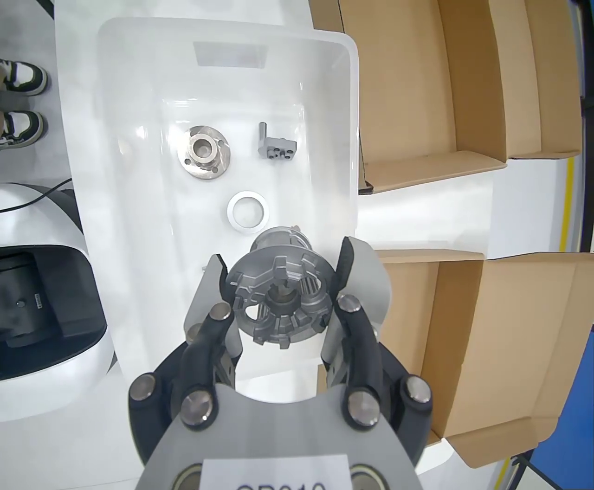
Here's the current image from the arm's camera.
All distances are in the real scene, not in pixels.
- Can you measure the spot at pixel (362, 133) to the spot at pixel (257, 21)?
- It comes to 18.7 centimeters.
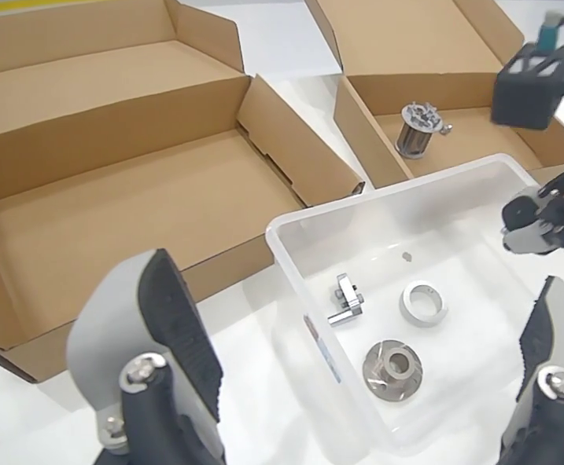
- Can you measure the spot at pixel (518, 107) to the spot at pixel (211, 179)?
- It comes to 34.6 centimeters.
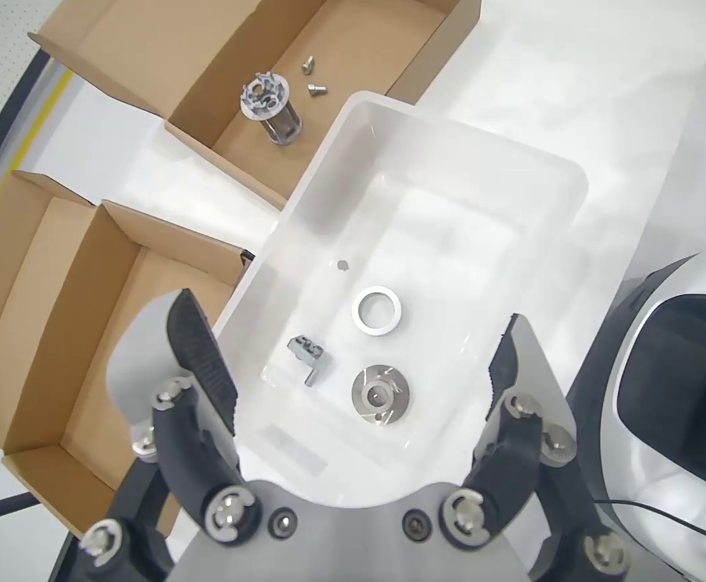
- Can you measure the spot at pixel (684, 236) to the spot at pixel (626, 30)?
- It comes to 68.3 centimeters.
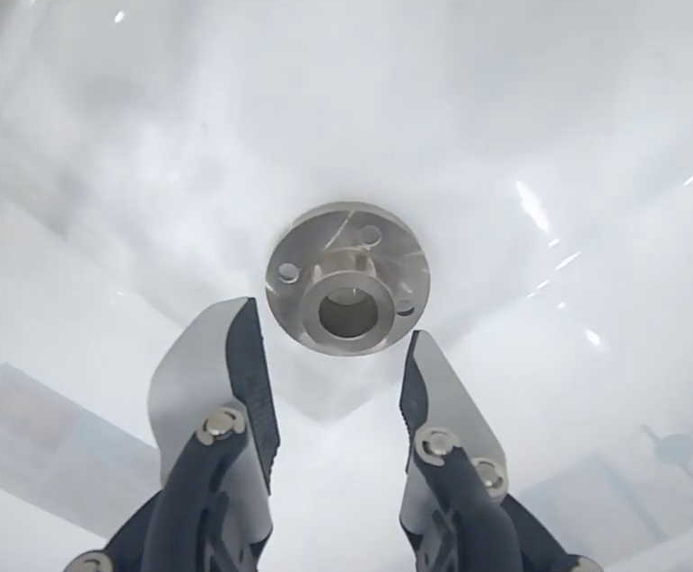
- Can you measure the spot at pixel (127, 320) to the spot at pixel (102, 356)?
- It comes to 2.3 centimeters.
